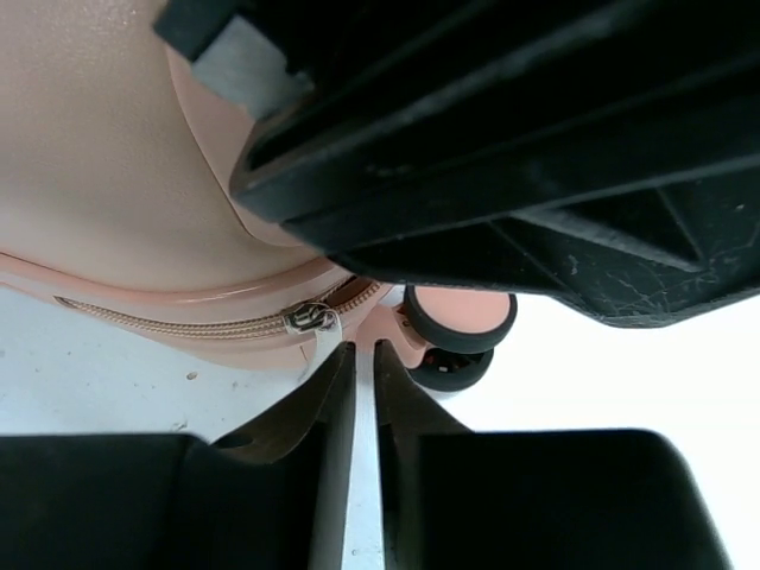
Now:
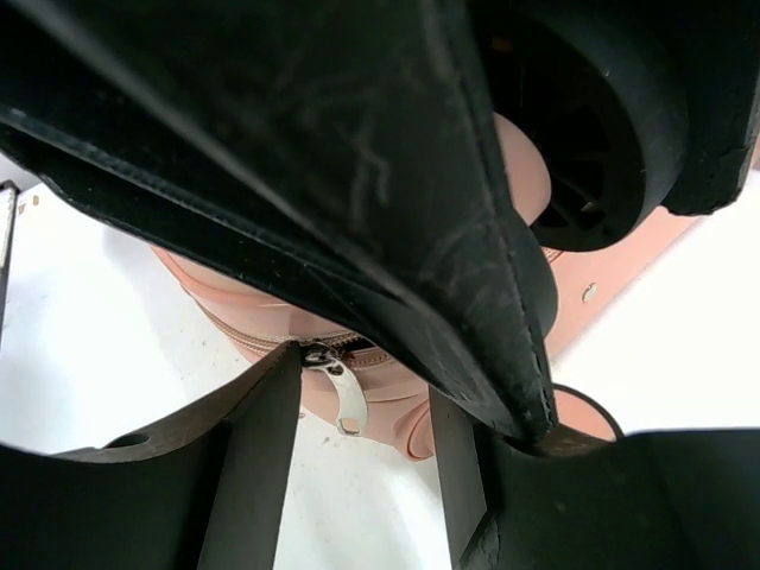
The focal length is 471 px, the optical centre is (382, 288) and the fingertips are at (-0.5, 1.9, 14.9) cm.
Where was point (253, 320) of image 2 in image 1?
[257, 305]
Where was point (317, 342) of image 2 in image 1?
[307, 304]
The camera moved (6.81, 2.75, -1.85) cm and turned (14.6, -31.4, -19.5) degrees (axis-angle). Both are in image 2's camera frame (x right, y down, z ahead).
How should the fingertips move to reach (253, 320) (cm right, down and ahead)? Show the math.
Same point in image 1: (257, 305)
Lens distortion: small
With the camera's turn undone = (257, 305) rotated by (-14.6, 31.4, 19.5) degrees = (498, 431)
Disparity in x = 498 - 253 = 245 px
Pixels from centre = 498 - 382 = 116 px
Depth = (focal length · move right - pixels from centre · move ahead) / disparity = (471 · 6.81 - 116 · (-1.85)) / 245 = (3207.51 - (-214.6)) / 245 = 3422.11 / 245 = 14.0 cm
Right of the camera = (x - centre x) · depth / focal length = (253 - 382) · 14.0 / 471 = -3.8 cm
Down from the camera = (y - centre y) · depth / focal length = (320 - 288) · 14.0 / 471 = 1.0 cm
Offset = (right, down, depth) - fingertips = (-3.8, 1.0, 14.0) - (-0.5, 1.9, 14.9) = (-3.3, -0.9, -0.9) cm
Would closing now pinch that exact spot? maybe
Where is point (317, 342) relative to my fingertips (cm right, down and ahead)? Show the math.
Same point in image 1: (307, 304)
Lens distortion: small
With the camera's turn undone = (307, 304) rotated by (-14.6, 31.4, 19.5) degrees = (550, 452)
Disparity in x = 550 - 317 = 233 px
Pixels from centre = 550 - 382 = 168 px
Depth = (focal length · move right - pixels from centre · move ahead) / disparity = (471 · 6.81 - 168 · (-1.85)) / 233 = (3207.51 - (-310.8)) / 233 = 3518.31 / 233 = 15.1 cm
Right of the camera = (x - centre x) · depth / focal length = (317 - 382) · 15.1 / 471 = -2.1 cm
Down from the camera = (y - centre y) · depth / focal length = (342 - 288) · 15.1 / 471 = 1.7 cm
Offset = (right, down, depth) - fingertips = (-2.1, 1.7, 15.1) - (-0.5, 1.9, 14.9) = (-1.6, -0.2, 0.2) cm
Would closing now pinch that exact spot? yes
